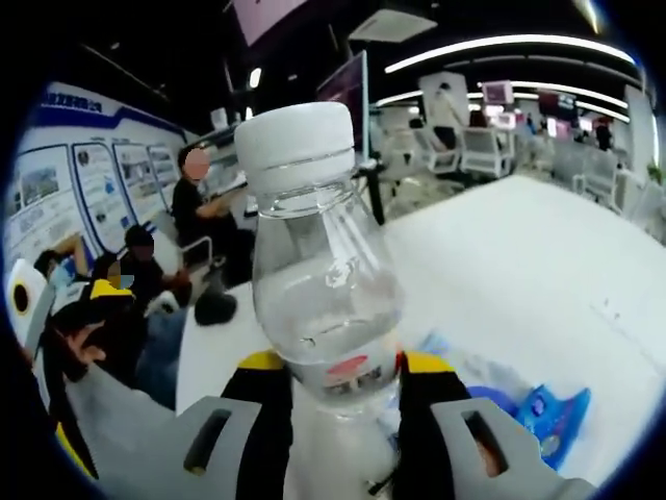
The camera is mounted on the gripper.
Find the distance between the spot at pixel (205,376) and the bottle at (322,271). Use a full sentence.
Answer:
Measured in 3D, the distance from the spot at pixel (205,376) to the bottle at (322,271) is 12.0 inches.
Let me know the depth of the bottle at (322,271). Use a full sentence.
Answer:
From where the picture was taken, the bottle at (322,271) is about 2.3 inches away.
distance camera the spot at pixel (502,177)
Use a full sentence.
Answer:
Measured from the camera, the spot at pixel (502,177) is 76.2 inches away.
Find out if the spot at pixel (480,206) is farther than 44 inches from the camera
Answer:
No
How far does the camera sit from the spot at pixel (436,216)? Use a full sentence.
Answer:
The distance from the camera to the spot at pixel (436,216) is 19.2 inches.
